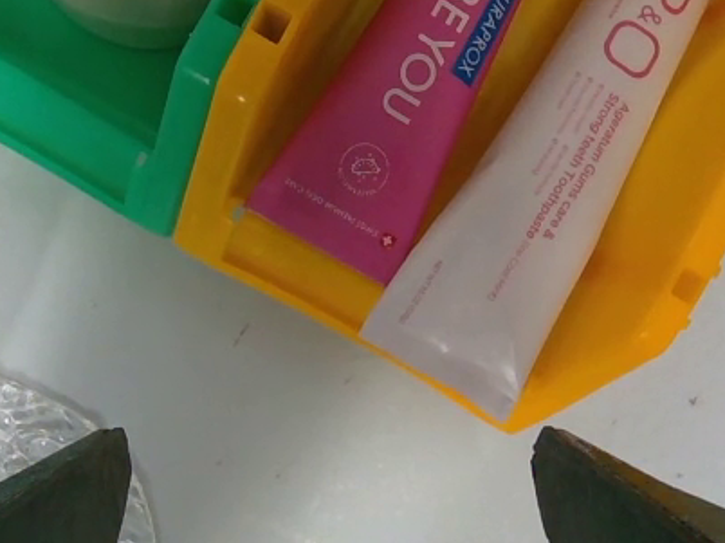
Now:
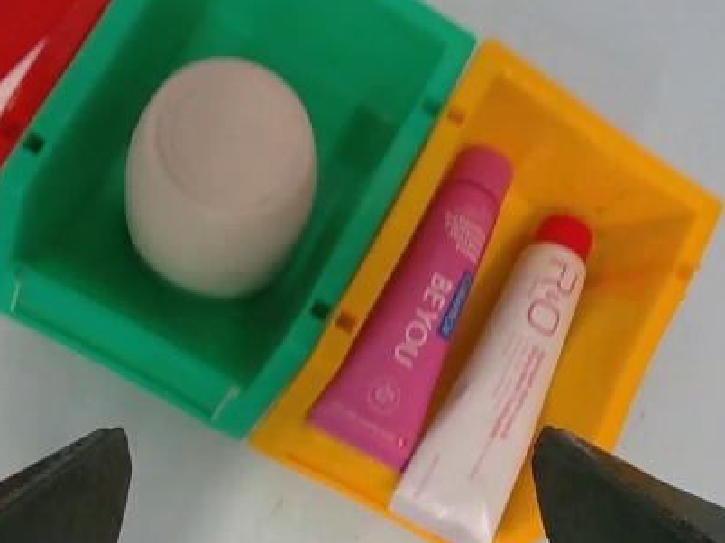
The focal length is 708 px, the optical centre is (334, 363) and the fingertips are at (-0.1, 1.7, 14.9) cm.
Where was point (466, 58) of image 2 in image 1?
out of view
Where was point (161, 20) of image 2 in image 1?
out of view
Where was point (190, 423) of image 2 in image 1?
[105, 214]
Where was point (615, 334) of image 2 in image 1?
out of view
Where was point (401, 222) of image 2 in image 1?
out of view
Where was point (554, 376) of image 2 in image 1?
[644, 143]
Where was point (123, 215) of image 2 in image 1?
out of view
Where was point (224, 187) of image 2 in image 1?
out of view
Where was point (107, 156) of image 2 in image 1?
out of view
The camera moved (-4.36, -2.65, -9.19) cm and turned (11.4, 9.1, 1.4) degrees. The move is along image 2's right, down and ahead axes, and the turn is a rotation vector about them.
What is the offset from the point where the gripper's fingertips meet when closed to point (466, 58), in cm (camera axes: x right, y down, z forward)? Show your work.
Same point in image 1: out of view, so can't triangulate
Depth ~ 26.8 cm
Right of the camera = (x - centre x) * depth / focal length = (466 - 334) * 26.8 / 708 = 5.0 cm
Down from the camera = (y - centre y) * depth / focal length = (58 - 363) * 26.8 / 708 = -11.5 cm
From the fingertips = (right, down, depth) - fingertips = (5.0, -11.5, 26.8) - (-0.1, 1.7, 14.9) = (5.1, -13.2, 11.9) cm
Between the fingers? no
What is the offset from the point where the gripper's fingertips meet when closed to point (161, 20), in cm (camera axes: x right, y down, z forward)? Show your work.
Same point in image 1: out of view, so can't triangulate
Depth ~ 27.1 cm
Right of the camera = (x - centre x) * depth / focal length = (161 - 334) * 27.1 / 708 = -6.6 cm
Down from the camera = (y - centre y) * depth / focal length = (20 - 363) * 27.1 / 708 = -13.1 cm
From the fingertips = (right, down, depth) - fingertips = (-6.6, -13.1, 27.1) - (-0.1, 1.7, 14.9) = (-6.5, -14.8, 12.2) cm
Between the fingers? no
